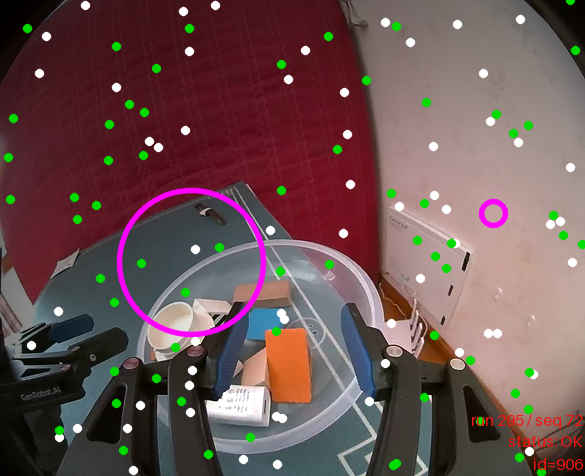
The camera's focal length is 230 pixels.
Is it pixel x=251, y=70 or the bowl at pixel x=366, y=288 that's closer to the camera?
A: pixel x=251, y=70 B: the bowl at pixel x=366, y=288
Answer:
B
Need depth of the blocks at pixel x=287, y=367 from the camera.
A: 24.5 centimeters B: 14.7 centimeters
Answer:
B
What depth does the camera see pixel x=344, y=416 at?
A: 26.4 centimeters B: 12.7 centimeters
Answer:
B
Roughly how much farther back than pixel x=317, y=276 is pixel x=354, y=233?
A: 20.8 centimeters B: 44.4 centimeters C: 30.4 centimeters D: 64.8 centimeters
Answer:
D
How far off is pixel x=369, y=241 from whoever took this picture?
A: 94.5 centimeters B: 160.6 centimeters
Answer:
A
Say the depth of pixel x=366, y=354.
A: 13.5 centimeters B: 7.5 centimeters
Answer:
B
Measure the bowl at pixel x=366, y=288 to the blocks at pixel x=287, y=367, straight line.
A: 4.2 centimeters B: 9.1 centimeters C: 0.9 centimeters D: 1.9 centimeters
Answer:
B
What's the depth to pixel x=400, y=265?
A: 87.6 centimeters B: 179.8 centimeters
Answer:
A
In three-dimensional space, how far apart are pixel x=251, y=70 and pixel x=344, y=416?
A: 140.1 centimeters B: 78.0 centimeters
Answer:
B
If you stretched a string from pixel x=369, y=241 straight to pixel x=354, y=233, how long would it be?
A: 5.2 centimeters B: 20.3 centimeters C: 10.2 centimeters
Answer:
C
